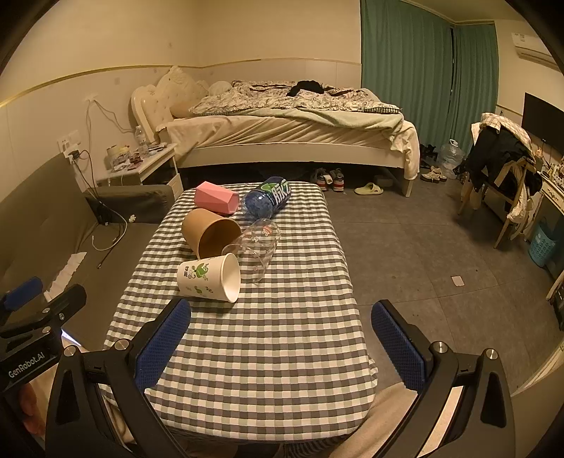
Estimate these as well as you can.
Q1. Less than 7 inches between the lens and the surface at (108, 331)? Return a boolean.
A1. False

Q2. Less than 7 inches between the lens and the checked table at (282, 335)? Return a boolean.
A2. False

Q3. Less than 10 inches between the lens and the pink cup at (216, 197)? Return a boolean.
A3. False

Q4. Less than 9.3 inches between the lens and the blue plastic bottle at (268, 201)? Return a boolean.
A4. False

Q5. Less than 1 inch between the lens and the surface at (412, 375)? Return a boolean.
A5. False

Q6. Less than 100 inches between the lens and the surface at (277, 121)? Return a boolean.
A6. True

